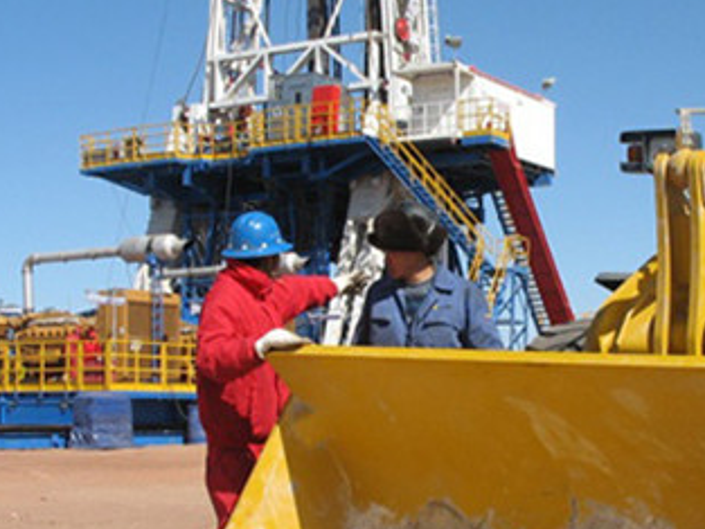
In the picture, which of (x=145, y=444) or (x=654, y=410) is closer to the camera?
(x=654, y=410)

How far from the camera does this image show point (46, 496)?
44.3 feet

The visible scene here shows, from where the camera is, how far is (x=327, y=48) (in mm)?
32897

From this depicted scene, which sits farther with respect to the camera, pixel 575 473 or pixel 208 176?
pixel 208 176

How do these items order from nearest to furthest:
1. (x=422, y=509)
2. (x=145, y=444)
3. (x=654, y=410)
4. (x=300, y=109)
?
(x=654, y=410), (x=422, y=509), (x=145, y=444), (x=300, y=109)

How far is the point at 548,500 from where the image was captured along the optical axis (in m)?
4.80

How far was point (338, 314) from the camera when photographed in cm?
3006

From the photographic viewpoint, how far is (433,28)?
107ft

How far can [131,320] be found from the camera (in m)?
23.8

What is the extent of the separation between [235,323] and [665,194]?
196cm

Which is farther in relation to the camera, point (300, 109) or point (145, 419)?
point (300, 109)

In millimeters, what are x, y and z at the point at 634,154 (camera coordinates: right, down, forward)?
(1306, -515, 5980)

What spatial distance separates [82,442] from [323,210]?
1279 centimetres

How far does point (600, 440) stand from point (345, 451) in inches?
45.5

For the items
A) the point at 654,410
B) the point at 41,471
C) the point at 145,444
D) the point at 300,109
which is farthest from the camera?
the point at 300,109

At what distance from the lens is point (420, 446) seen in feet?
16.5

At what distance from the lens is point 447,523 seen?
5056 mm

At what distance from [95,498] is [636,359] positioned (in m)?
10.0

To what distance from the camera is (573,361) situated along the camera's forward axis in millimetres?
4295

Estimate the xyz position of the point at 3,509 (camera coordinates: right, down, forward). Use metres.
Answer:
(-3.07, 2.17, 11.82)

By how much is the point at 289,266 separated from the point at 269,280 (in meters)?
0.16

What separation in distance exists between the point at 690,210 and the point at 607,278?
160 centimetres

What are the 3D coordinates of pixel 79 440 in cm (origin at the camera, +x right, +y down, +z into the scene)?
(-424, 275, 2084)
